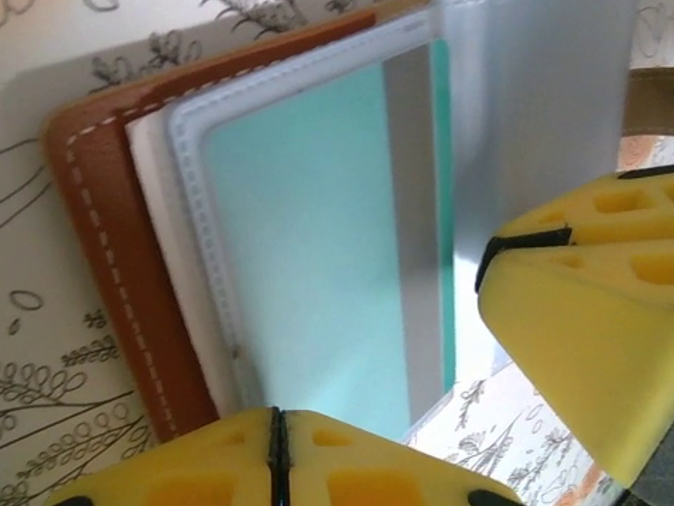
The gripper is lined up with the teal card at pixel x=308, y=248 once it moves 0 cm to the right and 3 cm up.
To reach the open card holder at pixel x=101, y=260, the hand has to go left.
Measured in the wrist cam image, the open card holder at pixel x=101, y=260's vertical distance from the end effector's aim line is 4 cm up.
